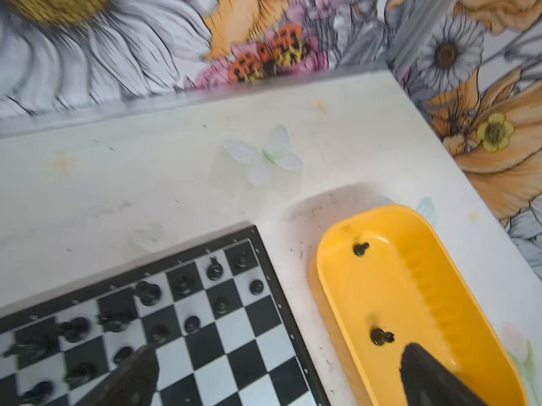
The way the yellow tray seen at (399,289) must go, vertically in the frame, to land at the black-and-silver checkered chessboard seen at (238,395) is down.
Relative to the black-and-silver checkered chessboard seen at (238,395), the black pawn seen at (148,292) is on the left in the image.
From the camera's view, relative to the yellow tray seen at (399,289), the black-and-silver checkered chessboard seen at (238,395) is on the left.
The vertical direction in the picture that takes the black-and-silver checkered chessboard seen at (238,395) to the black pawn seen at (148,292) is up.
